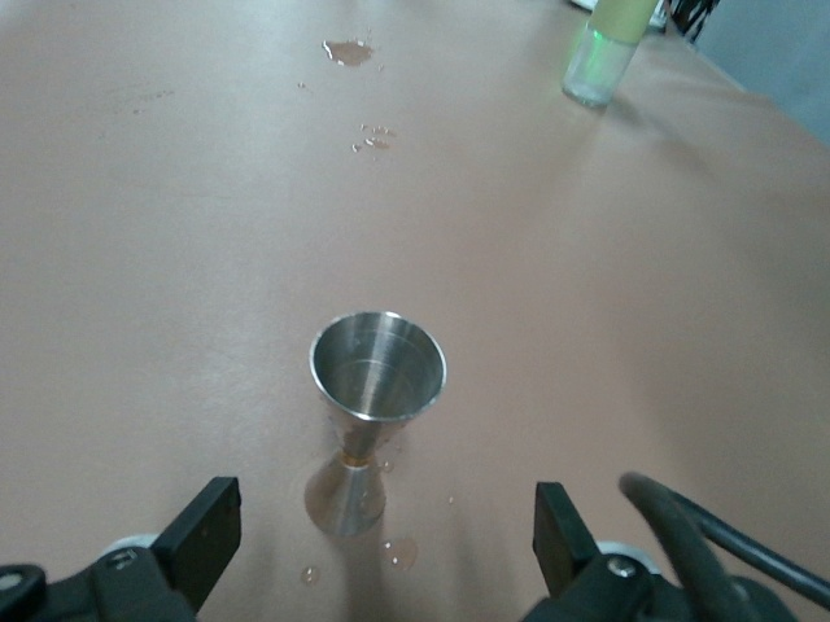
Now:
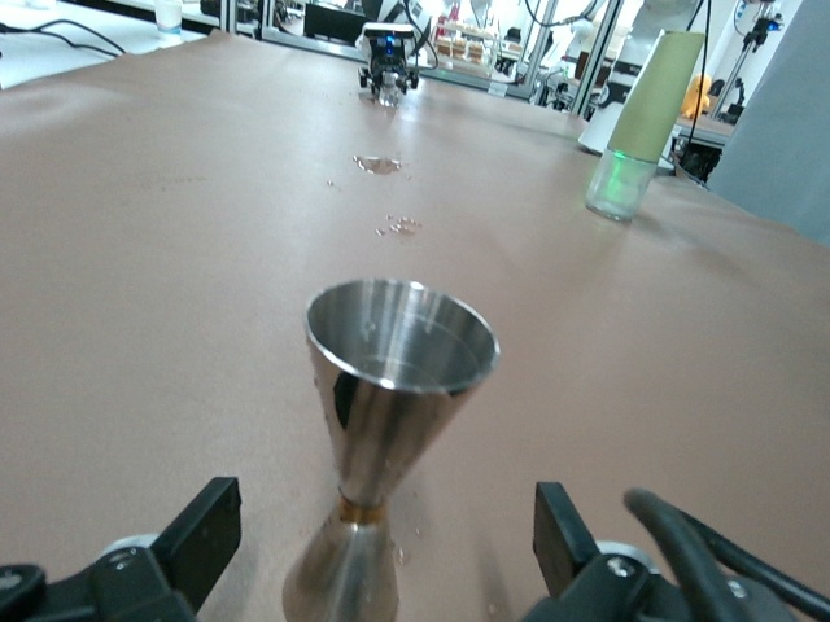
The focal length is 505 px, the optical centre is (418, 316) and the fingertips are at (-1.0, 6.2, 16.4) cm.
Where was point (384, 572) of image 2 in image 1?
[375, 488]
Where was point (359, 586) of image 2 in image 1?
[359, 498]
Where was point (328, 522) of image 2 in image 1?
[333, 462]
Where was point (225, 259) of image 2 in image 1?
[211, 198]
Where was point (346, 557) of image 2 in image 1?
[349, 483]
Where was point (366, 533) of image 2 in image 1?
[361, 470]
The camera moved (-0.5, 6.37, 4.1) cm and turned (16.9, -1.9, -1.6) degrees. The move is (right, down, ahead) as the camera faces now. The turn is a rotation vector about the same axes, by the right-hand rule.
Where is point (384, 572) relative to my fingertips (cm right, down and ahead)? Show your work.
Same point in image 1: (375, 488)
Lens distortion: small
Without the rotation = (375, 488) rotated by (-16.9, 1.9, 1.6) degrees = (378, 677)
Parallax in y = 677 - 572 = 105 px
Pixels from centre = 677 - 316 = 361 px
Depth = (focal length · move down - pixels from centre · move ahead) / parallax = (505 · 6.37 - 361 · 4.1) / 105 = (3216.85 - 1480.1) / 105 = 1736.75 / 105 = 16.5 cm
Right of the camera = (x - centre x) · depth / focal length = (384 - 418) · 16.5 / 505 = -1.1 cm
Down from the camera = (y - centre y) · depth / focal length = (572 - 316) · 16.5 / 505 = 8.4 cm
From the fingertips = (right, down, depth) - fingertips = (-1.1, 8.4, 16.5) - (-1.0, 6.2, 16.4) = (-0.1, 2.2, 0.1) cm
Between the fingers? no
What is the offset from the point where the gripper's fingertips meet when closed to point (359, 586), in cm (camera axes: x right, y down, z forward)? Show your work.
Same point in image 1: (359, 498)
Lens distortion: small
Without the rotation = (359, 498) rotated by (-16.9, 1.9, 1.6) degrees = (359, 690)
Parallax in y = 690 - 586 = 104 px
Pixels from centre = 690 - 316 = 374 px
Depth = (focal length · move down - pixels from centre · move ahead) / parallax = (505 · 6.37 - 374 · 4.1) / 104 = (3216.85 - 1533.4) / 104 = 1683.45 / 104 = 16.2 cm
Right of the camera = (x - centre x) · depth / focal length = (359 - 418) · 16.2 / 505 = -1.9 cm
Down from the camera = (y - centre y) · depth / focal length = (586 - 316) · 16.2 / 505 = 8.7 cm
From the fingertips = (right, down, depth) - fingertips = (-1.9, 8.7, 16.2) - (-1.0, 6.2, 16.4) = (-0.9, 2.5, -0.2) cm
Between the fingers? no
